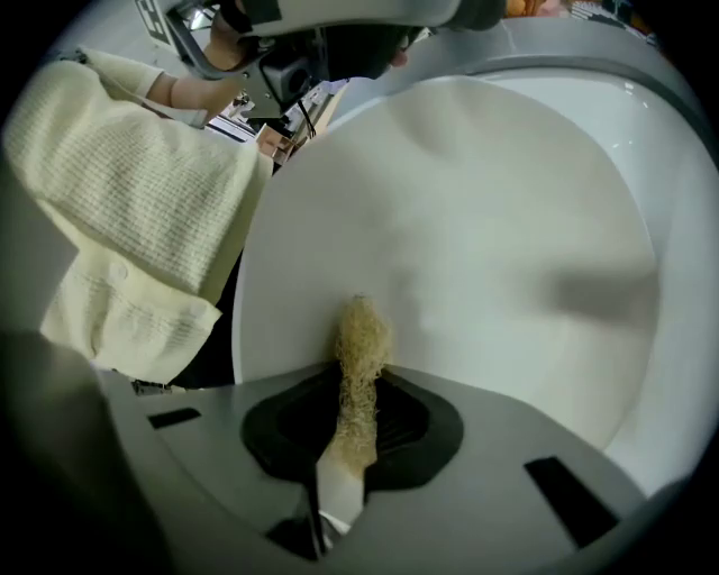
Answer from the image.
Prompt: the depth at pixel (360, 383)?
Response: 9.0 centimetres

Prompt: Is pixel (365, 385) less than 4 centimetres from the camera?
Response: no

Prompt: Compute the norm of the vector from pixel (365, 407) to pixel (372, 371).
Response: 2.4 centimetres

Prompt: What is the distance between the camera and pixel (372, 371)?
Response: 9.1 centimetres

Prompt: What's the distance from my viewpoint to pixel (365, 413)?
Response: 8.7 centimetres

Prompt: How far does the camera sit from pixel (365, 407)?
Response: 8.8 centimetres

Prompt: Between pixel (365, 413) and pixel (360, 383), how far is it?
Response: 2.2 centimetres

